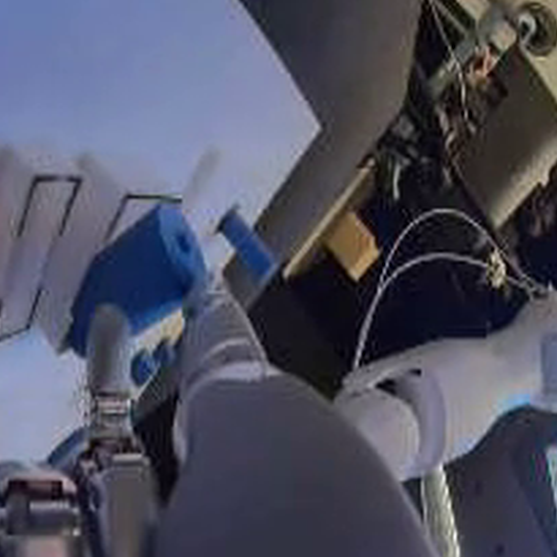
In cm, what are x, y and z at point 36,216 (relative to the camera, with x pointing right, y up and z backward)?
(-6.7, 1.9, -9.1)

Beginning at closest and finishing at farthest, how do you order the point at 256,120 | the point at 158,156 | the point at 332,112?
the point at 158,156 < the point at 256,120 < the point at 332,112

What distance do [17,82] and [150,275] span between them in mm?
64

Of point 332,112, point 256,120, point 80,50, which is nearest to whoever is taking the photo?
point 80,50

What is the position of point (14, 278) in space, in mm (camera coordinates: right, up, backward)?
(-81, 5, -96)

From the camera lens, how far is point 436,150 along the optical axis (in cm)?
73.6

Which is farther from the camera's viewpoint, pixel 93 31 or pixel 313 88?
pixel 313 88

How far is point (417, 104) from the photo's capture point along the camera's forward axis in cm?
71.2

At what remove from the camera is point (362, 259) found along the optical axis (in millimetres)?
2112

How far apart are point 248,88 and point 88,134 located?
0.097m

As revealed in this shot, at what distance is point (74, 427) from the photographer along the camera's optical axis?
268mm

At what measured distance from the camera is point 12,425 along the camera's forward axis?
0.540 ft

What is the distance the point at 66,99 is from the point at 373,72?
344 mm

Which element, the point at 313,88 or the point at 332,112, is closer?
the point at 313,88

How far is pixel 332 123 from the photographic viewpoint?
1.231ft

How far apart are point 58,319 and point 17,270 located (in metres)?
0.034

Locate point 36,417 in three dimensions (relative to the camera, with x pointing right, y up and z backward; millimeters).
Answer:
(-153, -64, -189)

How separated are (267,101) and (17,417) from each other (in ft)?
0.682

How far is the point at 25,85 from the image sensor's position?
80 mm

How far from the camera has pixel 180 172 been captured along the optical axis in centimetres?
17.9

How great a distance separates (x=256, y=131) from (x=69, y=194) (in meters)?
0.146

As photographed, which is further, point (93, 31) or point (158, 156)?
point (158, 156)

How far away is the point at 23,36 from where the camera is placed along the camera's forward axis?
0.072 m
